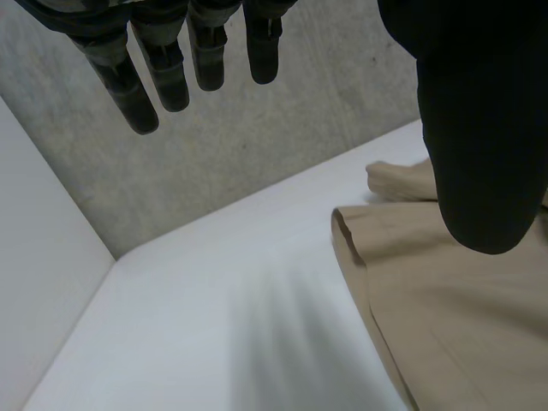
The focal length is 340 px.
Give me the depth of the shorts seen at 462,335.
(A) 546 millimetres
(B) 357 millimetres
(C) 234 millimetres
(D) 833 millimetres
C
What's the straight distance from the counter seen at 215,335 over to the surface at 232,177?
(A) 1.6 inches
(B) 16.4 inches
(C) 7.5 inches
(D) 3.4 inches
B
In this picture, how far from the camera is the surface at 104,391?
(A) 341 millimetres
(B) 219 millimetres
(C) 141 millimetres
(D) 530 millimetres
A
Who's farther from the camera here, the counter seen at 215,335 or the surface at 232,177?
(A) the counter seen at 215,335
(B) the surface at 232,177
B
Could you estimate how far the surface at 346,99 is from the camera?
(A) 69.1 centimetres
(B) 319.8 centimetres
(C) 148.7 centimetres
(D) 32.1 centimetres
A
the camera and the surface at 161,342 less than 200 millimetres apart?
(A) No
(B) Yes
A
